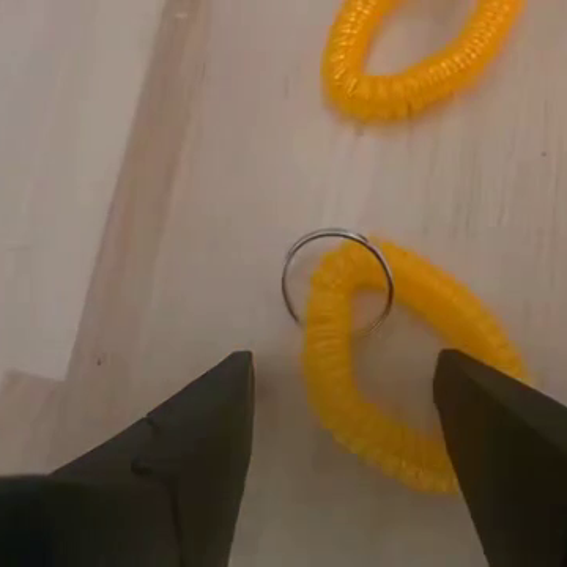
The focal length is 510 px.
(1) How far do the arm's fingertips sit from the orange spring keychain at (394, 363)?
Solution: 0.5 in
